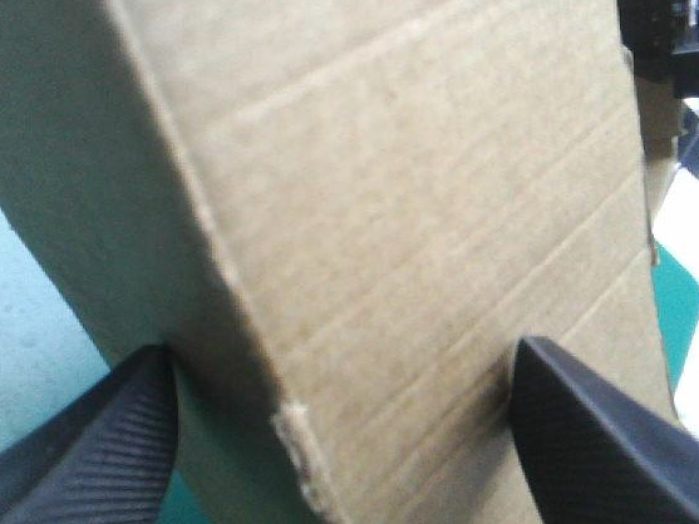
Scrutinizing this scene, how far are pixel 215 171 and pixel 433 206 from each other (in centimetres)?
4.3

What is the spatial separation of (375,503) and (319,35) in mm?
76

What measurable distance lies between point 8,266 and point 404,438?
0.37m

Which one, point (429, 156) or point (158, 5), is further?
point (429, 156)

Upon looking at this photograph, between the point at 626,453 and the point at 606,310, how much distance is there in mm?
82

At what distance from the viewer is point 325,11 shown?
0.09 metres

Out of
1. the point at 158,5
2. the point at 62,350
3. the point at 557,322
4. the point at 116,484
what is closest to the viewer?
the point at 158,5

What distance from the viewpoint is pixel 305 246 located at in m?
0.09

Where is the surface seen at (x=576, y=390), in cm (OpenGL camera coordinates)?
(3.4, -1.9, -9.6)

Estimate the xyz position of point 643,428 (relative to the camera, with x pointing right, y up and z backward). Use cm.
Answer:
(3.9, -2.2, -8.6)

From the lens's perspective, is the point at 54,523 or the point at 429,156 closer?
the point at 54,523

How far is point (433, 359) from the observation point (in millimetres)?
112

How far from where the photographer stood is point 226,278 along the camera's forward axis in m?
0.08

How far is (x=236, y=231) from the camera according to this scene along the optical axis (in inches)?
3.21

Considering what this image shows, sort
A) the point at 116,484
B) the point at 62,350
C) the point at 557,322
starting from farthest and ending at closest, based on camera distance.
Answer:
the point at 62,350
the point at 557,322
the point at 116,484

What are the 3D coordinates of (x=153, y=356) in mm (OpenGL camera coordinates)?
(-34, -16, -109)

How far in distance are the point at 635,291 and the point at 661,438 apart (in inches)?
3.59

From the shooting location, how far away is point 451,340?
11.5cm

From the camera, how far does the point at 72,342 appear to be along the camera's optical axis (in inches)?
15.57

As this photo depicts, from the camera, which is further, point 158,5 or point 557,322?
point 557,322

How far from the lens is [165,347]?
115 millimetres

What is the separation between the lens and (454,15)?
104mm

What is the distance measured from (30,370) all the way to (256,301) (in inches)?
13.71
